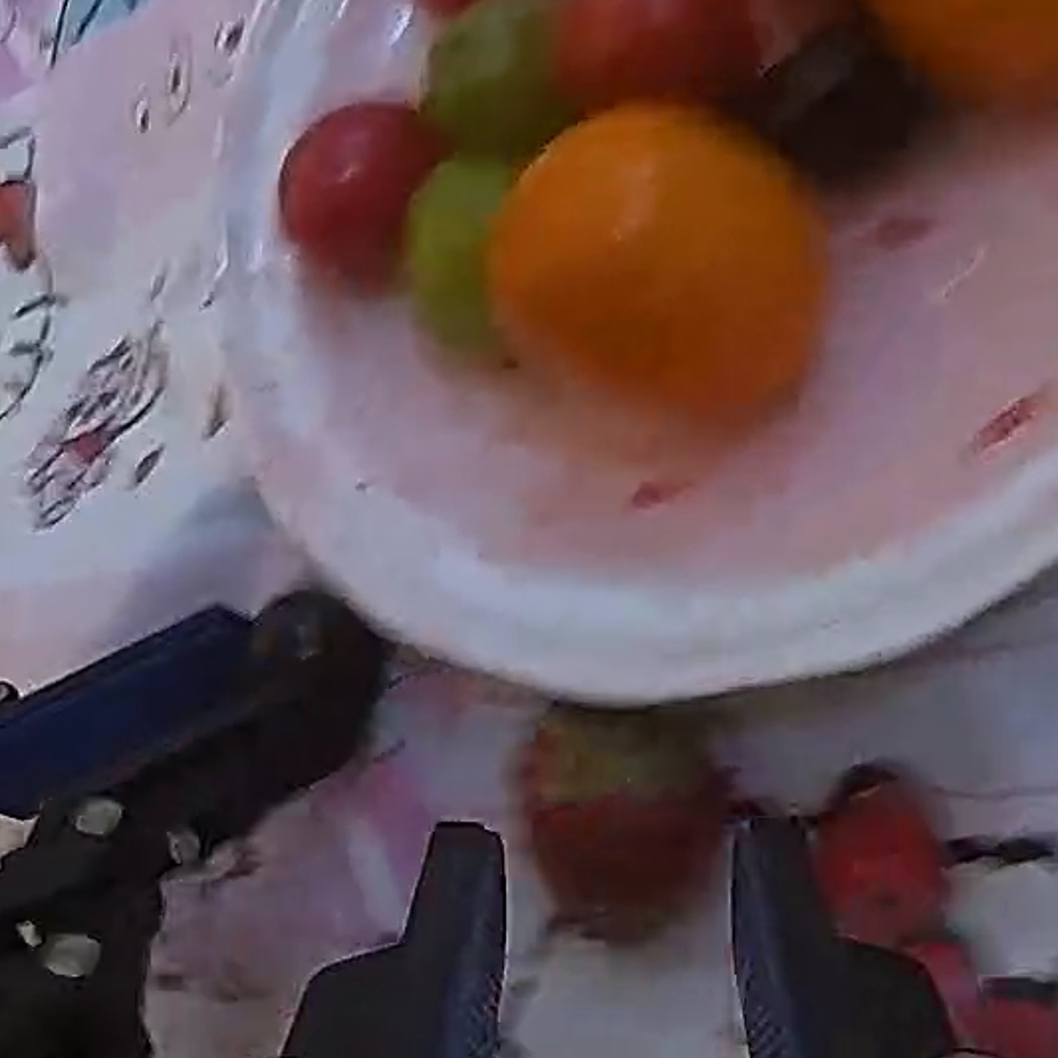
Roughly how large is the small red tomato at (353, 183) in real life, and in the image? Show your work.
True size ≈ 3.0 cm
Edge pixels: (318, 265), (390, 101)
Apparent size = √((390 − 318)² + (265 − 101)²) = 179 px
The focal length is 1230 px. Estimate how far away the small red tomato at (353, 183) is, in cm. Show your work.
Depth = focal length × true size / apparent size = 1230 × 3.0 / 179 = 20.6 cm
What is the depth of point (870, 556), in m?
0.14
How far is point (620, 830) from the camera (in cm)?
15.8
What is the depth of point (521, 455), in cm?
19.2
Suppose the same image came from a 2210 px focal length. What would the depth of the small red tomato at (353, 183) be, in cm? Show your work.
Depth = focal length × true size / apparent size = 2210 × 3.0 / 179 = 37.0 cm
